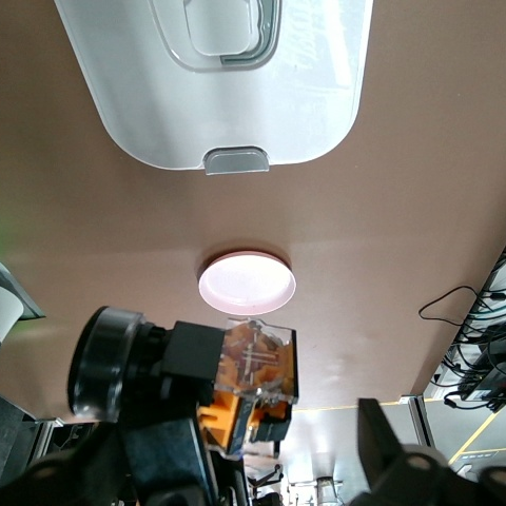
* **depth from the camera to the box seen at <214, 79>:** 13 in.
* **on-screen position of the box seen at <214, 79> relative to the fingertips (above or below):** Above.
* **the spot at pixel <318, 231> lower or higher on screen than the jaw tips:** Higher.
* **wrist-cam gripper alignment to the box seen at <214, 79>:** Left 2 in and up 8 in.
